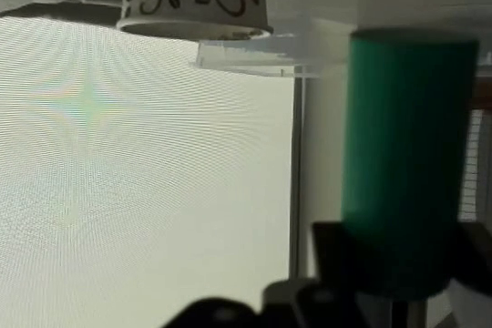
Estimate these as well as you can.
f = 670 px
Teleop here, how wide is the green block @ (410,148) so I can set the jaws (cm)? Number only.
Answer:
2.7
What's the overall length of the green block @ (410,148) (cm)? Number only.
Answer:
5.9
please estimate depth for the green block @ (410,148)
Report lengths in cm. Number only.
Answer:
14.4
